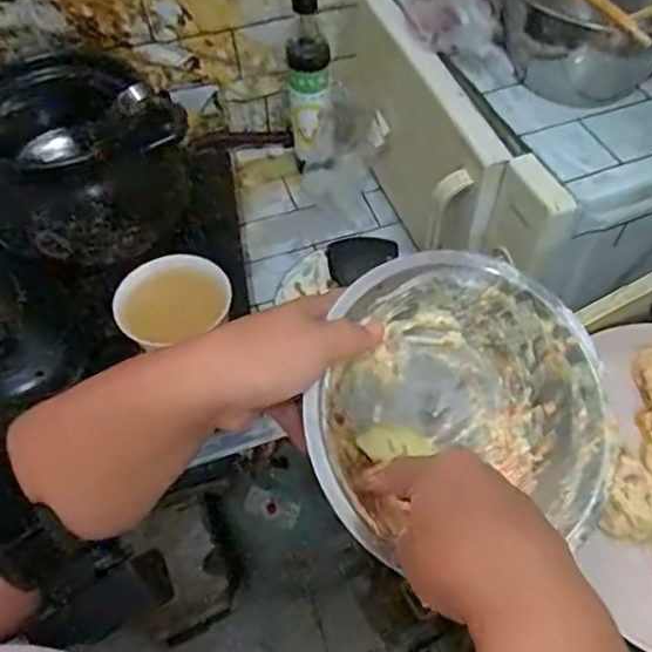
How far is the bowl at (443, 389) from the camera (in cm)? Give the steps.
Edge pixels: (398, 258), (398, 573)
Physical size ~ 21.4 cm
Apparent size = 573 - 258 = 315 px
Focal length ~ 670 px
Distance from the camera = focal length * physical size / apparent size = 670 * 21.4 / 315 = 45.5 cm
